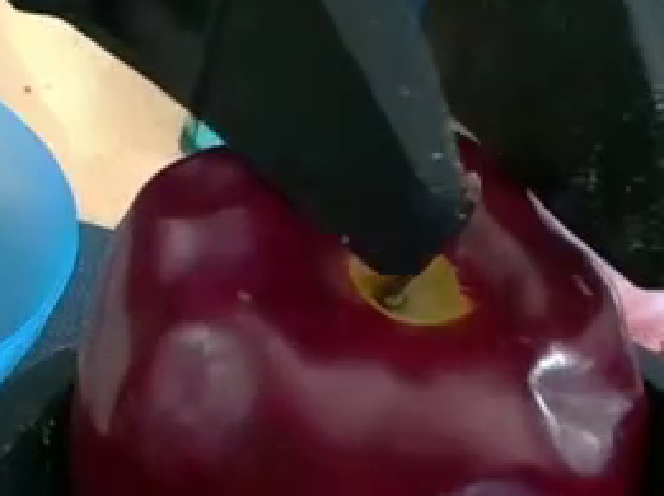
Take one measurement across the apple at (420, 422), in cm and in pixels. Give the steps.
Real span: about 5.5 cm
Opposite edges: (75, 422), (644, 422)
Span in the image = 644 - 75 = 569 px
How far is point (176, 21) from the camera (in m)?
0.094
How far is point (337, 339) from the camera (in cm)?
7.1
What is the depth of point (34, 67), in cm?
47.9
